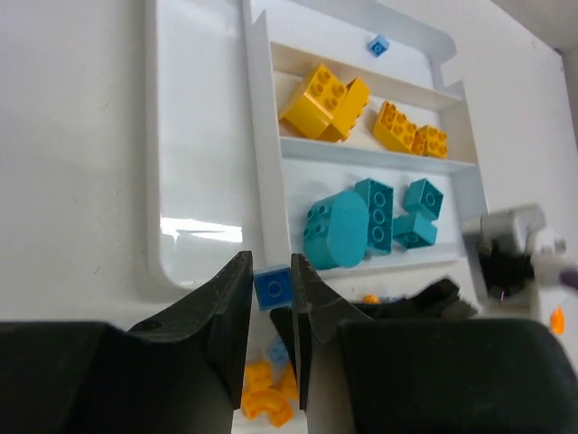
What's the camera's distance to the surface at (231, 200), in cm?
26.8 cm
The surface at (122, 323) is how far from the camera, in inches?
8.6 in
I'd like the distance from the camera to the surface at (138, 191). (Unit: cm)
23.6 cm
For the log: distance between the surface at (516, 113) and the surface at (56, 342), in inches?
25.8 in
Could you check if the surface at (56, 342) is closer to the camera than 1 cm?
No
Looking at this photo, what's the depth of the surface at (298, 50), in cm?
28.5 cm
